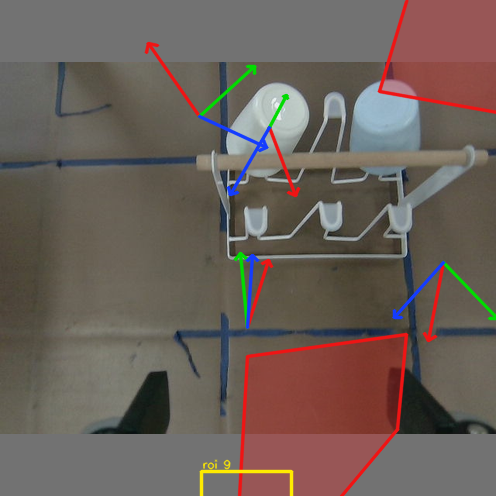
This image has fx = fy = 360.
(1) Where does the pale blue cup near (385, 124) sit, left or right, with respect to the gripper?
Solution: Right!
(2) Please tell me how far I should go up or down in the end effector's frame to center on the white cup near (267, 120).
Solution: Offset is 15.6 centimetres up.
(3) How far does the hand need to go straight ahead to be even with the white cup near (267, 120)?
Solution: 19.4 centimetres or so.
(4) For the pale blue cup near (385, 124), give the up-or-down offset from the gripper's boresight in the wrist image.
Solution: Go 15.5 centimetres up.
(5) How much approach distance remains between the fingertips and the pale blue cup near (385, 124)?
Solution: About 20.5 centimetres, forward only.
